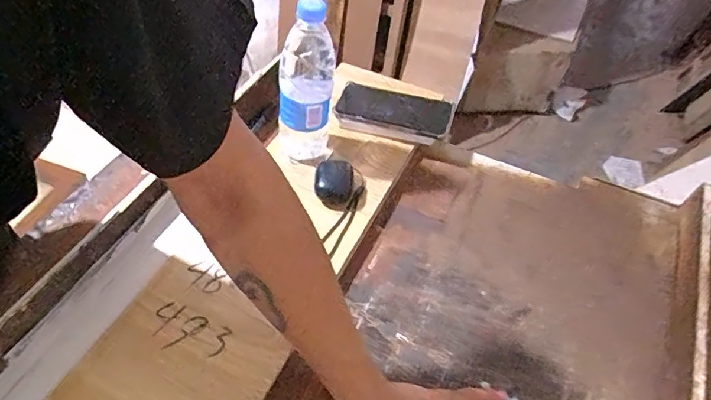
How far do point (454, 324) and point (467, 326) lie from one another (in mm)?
14

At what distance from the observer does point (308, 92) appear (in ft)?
1.83

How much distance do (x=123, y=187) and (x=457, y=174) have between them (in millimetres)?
459

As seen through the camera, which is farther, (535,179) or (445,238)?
(535,179)

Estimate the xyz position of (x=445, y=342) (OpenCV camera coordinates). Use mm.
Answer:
(97, 155, 508)

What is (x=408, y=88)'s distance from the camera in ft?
2.35

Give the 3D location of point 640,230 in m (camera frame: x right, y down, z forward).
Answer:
(0.356, 0.039, 0.605)

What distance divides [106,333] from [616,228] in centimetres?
61.2

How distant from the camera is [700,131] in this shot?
163.5cm

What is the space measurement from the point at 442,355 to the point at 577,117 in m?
1.49

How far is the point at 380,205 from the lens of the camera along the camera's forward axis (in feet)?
2.04

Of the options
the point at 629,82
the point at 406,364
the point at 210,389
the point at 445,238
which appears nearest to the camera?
the point at 210,389

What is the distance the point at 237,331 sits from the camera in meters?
0.48

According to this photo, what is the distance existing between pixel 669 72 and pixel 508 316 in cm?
167.7

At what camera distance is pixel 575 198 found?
632mm

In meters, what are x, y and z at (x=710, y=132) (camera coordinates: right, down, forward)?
(1.165, -0.220, 1.612)

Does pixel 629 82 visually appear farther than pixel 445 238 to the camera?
Yes

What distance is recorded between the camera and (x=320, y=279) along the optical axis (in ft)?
1.17

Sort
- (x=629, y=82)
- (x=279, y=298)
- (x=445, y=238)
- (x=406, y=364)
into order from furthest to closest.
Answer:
(x=629, y=82), (x=445, y=238), (x=406, y=364), (x=279, y=298)

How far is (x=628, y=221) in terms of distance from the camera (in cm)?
61.1

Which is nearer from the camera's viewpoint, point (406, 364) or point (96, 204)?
point (406, 364)

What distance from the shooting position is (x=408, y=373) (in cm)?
48.2

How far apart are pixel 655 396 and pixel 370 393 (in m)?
0.28
